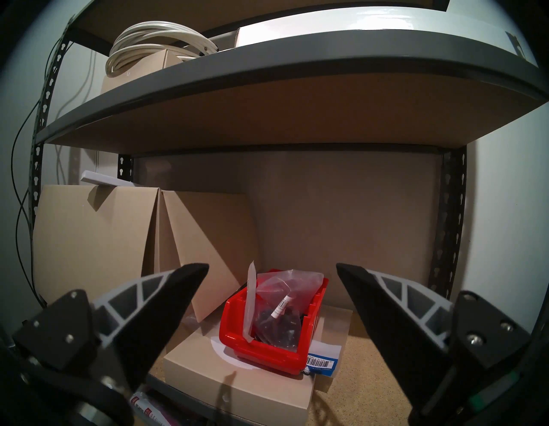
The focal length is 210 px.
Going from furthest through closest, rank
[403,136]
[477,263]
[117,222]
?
1. [477,263]
2. [403,136]
3. [117,222]

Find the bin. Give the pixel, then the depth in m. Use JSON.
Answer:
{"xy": [267, 351], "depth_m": 0.210}

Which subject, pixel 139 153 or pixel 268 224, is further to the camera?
pixel 139 153

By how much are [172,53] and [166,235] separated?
285 mm

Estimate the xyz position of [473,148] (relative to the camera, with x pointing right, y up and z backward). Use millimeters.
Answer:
(416, 132, -356)

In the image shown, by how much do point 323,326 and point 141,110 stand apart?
1.335ft

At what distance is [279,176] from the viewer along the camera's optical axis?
49.2 centimetres

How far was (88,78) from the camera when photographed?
0.654 m

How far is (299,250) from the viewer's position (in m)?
0.498

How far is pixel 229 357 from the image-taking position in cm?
24.2

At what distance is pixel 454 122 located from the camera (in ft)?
0.756

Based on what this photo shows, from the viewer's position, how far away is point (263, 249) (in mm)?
528

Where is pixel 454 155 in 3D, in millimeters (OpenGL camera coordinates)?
(356, 110, -357)

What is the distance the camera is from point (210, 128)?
0.342 m

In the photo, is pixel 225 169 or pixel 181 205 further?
pixel 225 169

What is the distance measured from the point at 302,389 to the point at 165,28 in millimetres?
524

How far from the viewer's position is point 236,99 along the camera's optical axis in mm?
217

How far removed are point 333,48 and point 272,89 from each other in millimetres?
67
